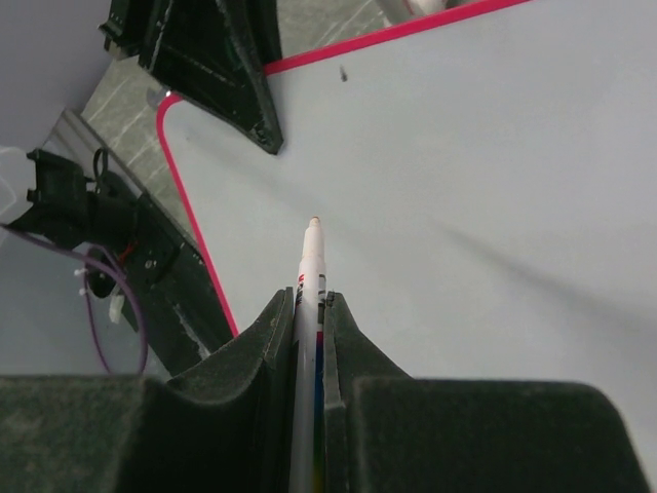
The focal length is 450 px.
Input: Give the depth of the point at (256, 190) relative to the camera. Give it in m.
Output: 0.284
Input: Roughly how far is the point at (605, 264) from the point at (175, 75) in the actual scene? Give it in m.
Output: 0.244
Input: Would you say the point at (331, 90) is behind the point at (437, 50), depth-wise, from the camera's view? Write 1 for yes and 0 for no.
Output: 1
